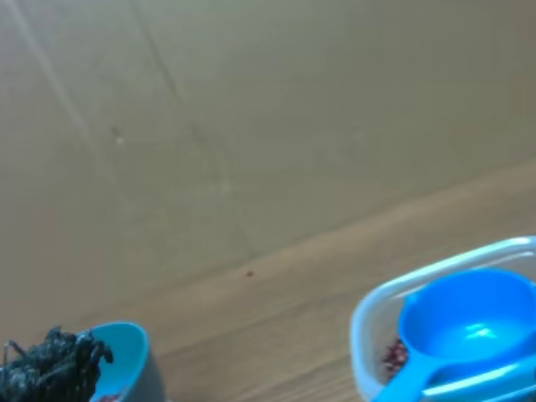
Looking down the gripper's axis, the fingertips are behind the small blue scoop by 17.8 centimeters.
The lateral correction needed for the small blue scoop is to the right.
